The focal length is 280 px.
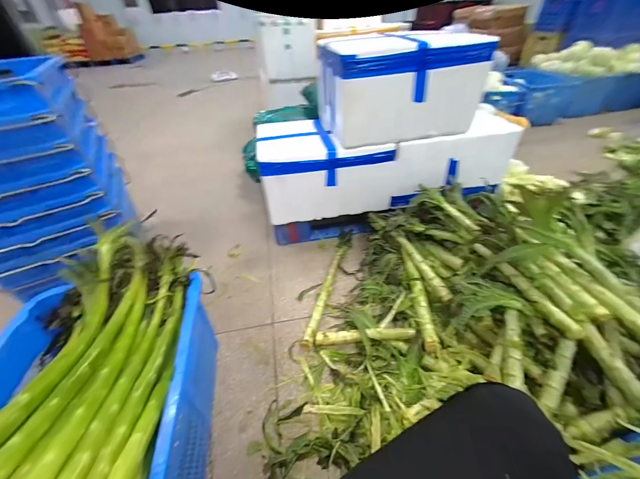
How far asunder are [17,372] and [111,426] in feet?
1.439

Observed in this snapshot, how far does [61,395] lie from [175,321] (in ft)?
0.818

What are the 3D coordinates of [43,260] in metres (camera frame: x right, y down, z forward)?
(-0.986, 0.076, 0.993)

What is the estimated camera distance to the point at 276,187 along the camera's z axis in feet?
4.066

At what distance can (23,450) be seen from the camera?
44.8 cm

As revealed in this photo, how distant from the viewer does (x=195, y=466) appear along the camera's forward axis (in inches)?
24.79

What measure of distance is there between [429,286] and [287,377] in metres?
0.597

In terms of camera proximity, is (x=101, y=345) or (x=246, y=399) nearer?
(x=101, y=345)

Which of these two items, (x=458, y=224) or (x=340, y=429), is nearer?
(x=340, y=429)

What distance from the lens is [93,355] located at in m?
0.614

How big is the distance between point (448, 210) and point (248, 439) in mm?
1002

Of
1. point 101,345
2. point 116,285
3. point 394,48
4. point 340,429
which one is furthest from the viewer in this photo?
point 394,48

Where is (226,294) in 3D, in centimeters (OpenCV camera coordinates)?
(-41.3, 24.3, 122.2)

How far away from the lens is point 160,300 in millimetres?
765

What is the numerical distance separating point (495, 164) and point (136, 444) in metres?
1.588

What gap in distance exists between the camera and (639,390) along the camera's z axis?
64.5 centimetres

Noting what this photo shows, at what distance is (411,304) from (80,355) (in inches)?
37.59

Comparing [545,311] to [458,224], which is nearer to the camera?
[545,311]

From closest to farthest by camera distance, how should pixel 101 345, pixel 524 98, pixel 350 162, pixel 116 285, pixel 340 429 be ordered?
pixel 101 345 < pixel 116 285 < pixel 340 429 < pixel 350 162 < pixel 524 98

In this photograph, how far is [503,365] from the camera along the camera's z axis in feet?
2.534

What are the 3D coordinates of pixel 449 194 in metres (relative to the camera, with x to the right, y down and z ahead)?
(0.522, -0.179, 1.114)

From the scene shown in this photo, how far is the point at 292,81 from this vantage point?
2198 mm

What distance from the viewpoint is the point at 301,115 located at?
6.567 feet
